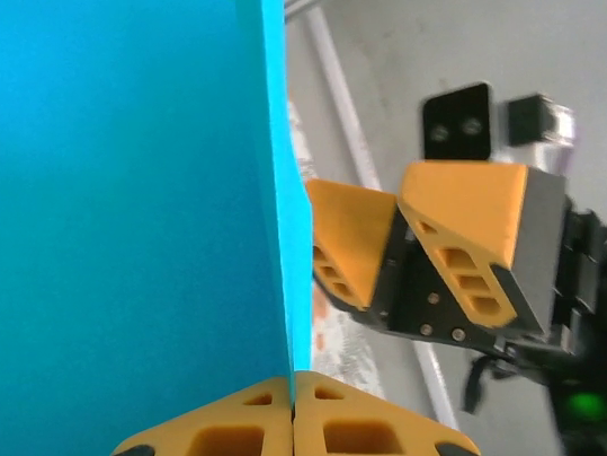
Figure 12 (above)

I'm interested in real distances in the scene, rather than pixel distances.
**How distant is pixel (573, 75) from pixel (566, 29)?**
6.3 centimetres

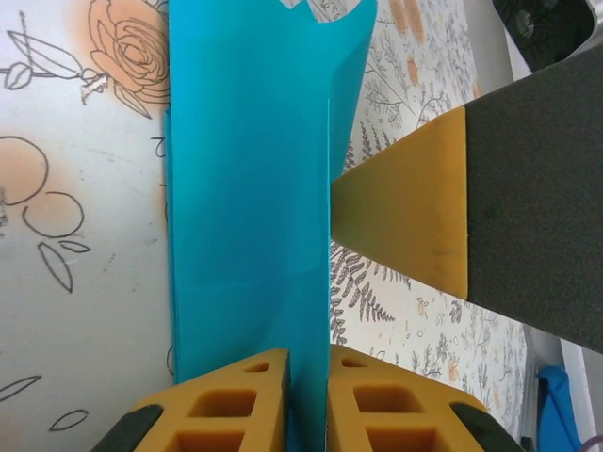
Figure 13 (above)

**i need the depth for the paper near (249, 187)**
10.4 centimetres

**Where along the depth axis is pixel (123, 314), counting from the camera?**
7.6 centimetres

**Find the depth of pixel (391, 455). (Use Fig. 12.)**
6.1 centimetres

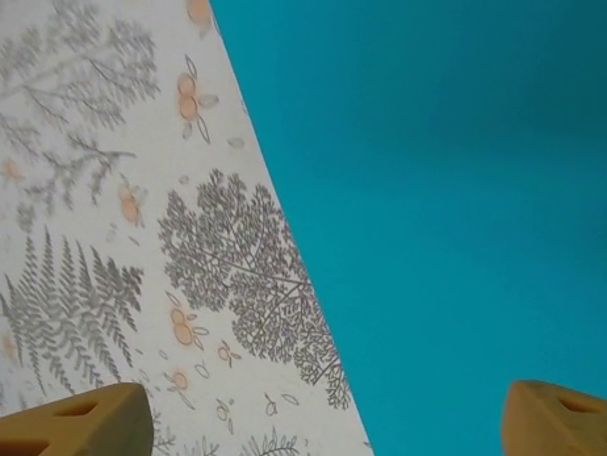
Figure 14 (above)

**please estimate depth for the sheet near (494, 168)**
13.3 centimetres

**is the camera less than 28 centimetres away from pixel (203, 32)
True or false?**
true

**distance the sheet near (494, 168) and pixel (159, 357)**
17.6 centimetres

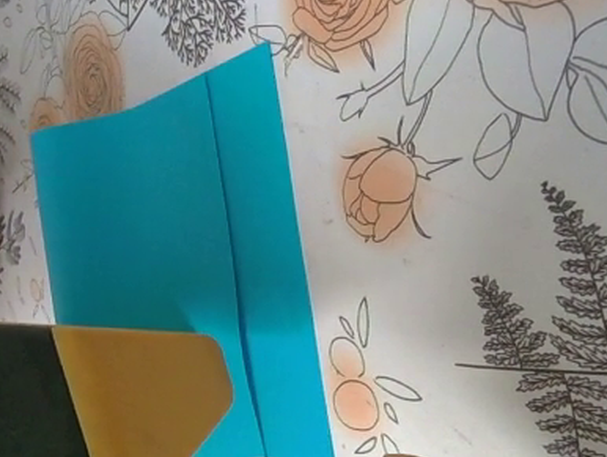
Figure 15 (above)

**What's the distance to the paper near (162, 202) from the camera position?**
17.0 centimetres

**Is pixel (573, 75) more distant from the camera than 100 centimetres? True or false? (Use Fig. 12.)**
false

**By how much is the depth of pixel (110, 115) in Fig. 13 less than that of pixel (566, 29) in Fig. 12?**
55.3 centimetres

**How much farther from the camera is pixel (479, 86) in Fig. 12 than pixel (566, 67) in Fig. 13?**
15.8 centimetres

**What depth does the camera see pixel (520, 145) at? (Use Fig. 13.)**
6.4 centimetres

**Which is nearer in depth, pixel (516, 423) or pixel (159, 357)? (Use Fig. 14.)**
pixel (516, 423)

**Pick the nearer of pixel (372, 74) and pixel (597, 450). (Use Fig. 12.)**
pixel (597, 450)

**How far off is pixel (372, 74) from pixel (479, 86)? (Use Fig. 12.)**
56.9 centimetres

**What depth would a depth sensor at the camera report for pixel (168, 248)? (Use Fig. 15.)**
17.0 centimetres

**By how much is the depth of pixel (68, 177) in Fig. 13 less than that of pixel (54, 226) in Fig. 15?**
15.4 centimetres

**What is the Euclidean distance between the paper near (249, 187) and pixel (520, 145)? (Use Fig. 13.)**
6.6 centimetres

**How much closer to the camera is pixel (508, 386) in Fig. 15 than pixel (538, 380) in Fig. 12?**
14.3 centimetres

